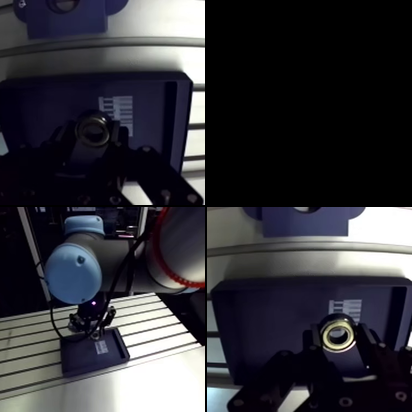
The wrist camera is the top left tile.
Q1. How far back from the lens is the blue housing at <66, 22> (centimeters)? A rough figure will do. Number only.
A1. 17

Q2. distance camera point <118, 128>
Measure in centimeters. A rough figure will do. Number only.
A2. 17

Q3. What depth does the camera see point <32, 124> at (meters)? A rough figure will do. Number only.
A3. 0.25

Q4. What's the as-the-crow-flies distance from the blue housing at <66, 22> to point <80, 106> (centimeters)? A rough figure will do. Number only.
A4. 9

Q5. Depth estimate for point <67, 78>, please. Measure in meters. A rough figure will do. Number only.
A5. 0.21

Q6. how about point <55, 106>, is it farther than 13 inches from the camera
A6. no

